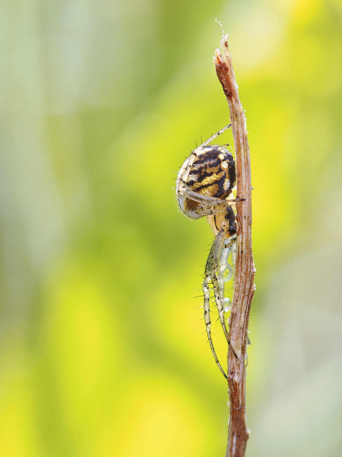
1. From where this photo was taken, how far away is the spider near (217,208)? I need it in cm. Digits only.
2.9
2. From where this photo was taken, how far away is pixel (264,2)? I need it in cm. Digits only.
3.8
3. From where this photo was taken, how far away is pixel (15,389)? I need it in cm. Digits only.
3.5
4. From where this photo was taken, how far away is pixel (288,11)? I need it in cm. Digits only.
3.7
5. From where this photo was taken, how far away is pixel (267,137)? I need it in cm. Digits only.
3.8
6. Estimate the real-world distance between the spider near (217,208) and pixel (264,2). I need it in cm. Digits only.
1.8
